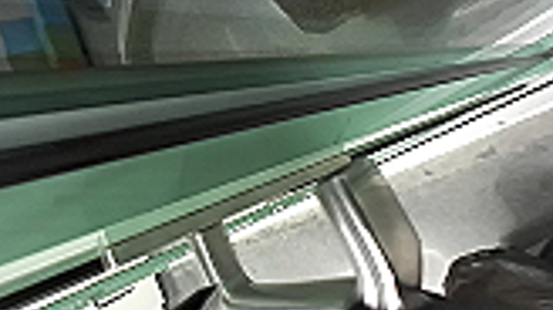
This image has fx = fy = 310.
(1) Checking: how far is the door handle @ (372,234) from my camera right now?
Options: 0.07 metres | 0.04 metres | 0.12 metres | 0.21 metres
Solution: 0.12 metres
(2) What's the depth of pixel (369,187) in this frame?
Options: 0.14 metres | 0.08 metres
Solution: 0.14 metres
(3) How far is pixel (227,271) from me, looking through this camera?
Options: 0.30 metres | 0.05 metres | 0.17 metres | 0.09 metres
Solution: 0.17 metres
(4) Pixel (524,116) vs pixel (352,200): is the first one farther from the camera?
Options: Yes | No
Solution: Yes
